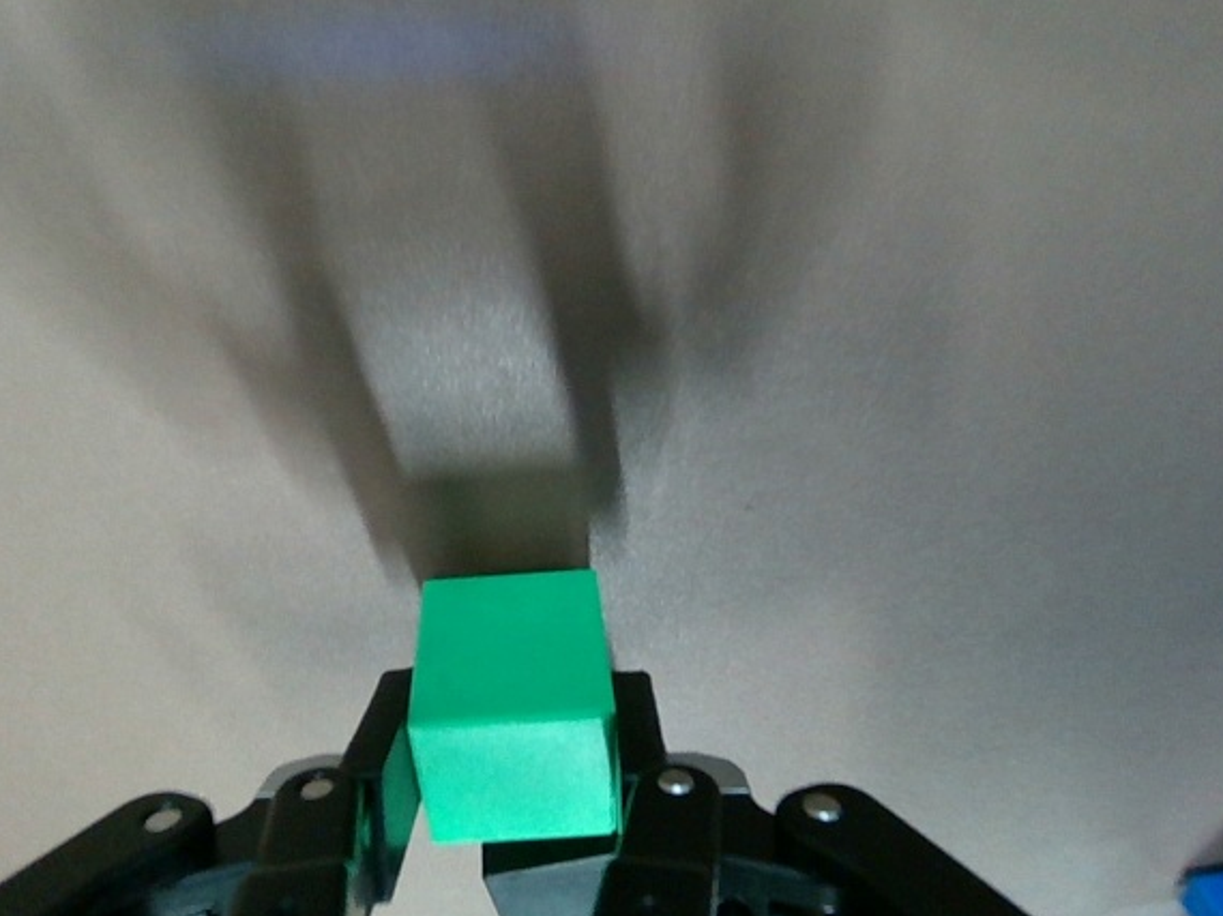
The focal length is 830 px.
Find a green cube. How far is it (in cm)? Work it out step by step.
Pixel: (511, 702)
Endpoints: (503, 575), (519, 840)
Apparent span = sqrt((519 - 503)^2 + (840 - 575)^2) = 265 px
Physical span: about 4.8 cm
Distance from the camera = focal length * physical span / apparent span = 830 * 4.8 / 265 = 15.0 cm
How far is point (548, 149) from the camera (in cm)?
12.7
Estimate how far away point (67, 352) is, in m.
0.139
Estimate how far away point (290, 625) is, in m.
0.179
